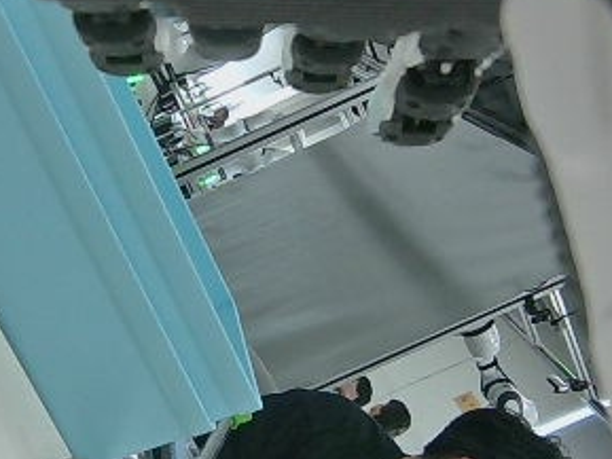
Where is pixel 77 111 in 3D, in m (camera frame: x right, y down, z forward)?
(-0.129, -0.067, 0.546)

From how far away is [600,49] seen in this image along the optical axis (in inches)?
3.04

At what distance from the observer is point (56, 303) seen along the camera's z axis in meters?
0.57

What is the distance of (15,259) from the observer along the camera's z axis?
55.9 centimetres

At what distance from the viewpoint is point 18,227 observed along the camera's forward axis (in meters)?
0.56

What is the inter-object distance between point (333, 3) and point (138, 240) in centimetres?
48.8

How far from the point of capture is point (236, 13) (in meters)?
0.09

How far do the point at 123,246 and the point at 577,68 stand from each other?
1.653 ft

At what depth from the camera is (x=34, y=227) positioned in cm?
55.6

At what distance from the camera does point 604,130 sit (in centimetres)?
7.9

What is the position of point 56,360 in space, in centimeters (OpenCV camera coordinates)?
(-15.0, 7.9, 57.6)

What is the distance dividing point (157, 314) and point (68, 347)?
0.06 meters

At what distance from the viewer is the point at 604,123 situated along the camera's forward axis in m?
0.08

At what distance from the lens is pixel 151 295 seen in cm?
57.4

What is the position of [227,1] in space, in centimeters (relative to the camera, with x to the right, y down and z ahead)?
(-0.7, -2.1, 8.9)

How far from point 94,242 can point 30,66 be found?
105 millimetres
